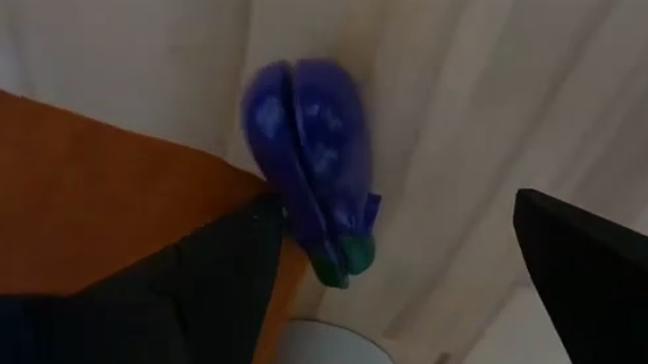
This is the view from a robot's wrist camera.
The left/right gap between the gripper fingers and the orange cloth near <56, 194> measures 78 mm left.
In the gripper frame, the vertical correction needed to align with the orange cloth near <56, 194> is 12 mm up.
